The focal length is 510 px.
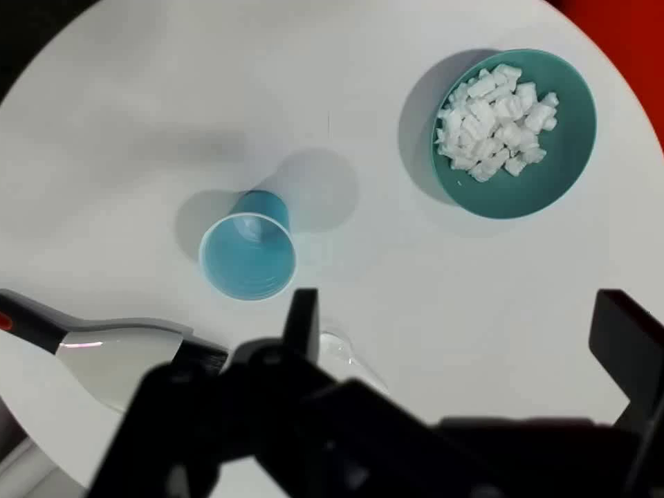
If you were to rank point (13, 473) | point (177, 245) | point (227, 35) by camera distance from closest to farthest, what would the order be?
point (227, 35), point (177, 245), point (13, 473)

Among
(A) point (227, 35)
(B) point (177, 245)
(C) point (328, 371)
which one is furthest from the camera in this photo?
(C) point (328, 371)

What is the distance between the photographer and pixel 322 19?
0.52 metres

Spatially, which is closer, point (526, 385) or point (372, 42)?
point (372, 42)

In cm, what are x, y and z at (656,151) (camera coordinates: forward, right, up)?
(59.3, 39.1, 11.8)

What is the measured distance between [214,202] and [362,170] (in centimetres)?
17.8

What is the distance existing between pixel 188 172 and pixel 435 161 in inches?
10.96

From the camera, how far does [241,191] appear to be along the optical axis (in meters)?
0.60

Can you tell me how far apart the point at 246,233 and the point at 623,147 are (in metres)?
0.45

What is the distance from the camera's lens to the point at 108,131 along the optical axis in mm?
565

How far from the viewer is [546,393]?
0.75 m

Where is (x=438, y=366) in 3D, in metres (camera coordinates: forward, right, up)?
(0.719, 0.152, -0.169)

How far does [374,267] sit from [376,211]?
0.254 ft

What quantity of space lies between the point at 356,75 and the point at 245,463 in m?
0.60

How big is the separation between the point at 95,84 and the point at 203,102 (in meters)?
0.11

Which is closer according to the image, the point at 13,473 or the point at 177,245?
the point at 177,245

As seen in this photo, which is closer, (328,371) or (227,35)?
(227,35)

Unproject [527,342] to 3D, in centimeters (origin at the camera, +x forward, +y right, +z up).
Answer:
(70.7, 27.8, -13.2)

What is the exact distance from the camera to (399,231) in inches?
24.62

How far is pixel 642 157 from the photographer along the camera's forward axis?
1.952 ft

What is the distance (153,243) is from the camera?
626mm

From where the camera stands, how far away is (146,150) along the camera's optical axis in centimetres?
57.5

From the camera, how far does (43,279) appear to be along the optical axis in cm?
64.5
